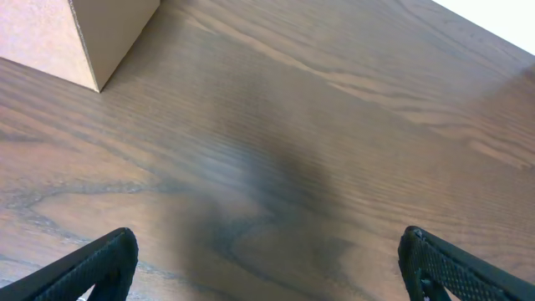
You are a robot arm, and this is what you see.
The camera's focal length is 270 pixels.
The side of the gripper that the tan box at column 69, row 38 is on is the left.
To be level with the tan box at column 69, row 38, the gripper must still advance 126 mm.
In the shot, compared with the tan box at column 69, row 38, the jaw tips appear lower.
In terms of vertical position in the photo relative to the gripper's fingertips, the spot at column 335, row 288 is further down.
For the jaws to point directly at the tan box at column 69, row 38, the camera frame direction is up.
